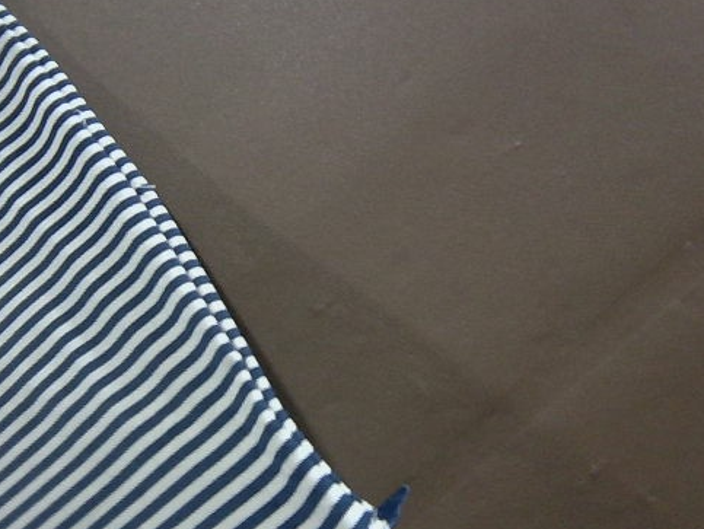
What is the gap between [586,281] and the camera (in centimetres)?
19.0

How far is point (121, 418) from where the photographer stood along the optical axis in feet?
0.623

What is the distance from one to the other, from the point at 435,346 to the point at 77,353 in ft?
0.346

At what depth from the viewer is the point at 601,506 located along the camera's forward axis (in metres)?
0.184

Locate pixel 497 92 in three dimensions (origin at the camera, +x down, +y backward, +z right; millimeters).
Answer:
(-51, -200, 43)

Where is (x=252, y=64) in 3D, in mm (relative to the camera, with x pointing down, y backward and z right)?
(-64, -213, -32)

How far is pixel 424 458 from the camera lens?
192 millimetres

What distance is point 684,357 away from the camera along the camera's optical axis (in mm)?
185

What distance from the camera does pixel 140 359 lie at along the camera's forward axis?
19.2 cm

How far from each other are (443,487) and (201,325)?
8.1 cm

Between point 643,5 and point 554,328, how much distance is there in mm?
97

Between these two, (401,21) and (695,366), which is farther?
(401,21)

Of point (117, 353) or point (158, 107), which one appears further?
point (158, 107)

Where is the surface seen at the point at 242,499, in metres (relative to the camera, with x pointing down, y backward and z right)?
(0.062, -0.178, -0.029)

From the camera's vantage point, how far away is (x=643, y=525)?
7.16 inches

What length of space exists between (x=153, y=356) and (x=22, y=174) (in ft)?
0.256

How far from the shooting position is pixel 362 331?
0.199 metres

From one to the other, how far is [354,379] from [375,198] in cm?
5.4

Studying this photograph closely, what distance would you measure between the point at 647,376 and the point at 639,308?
0.018 metres

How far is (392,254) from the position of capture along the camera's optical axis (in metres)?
0.200
